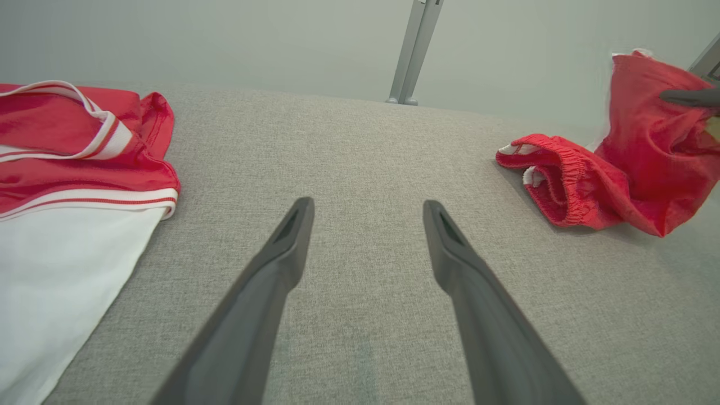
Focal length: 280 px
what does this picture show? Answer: a gripper's two dark fingers are over a grey fabric-like surface, with red and white clothing on the left and a red garment by another dark gripper tip on the right.
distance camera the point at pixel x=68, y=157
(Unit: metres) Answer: About 0.169 m from the camera.
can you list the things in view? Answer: there's a red and white garment, another red garment, dark gripper fingers, a grey surface, a pale wall and a metal post.
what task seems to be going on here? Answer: handling clothes, maybe folding or sorting them
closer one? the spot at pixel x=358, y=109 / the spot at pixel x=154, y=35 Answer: Pretty sure it's the spot at pixel x=358, y=109.
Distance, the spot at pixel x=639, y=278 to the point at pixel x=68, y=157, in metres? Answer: Close to 0.466 m.
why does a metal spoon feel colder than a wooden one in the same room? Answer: metal conducts heat away from your hand faster than wood does.
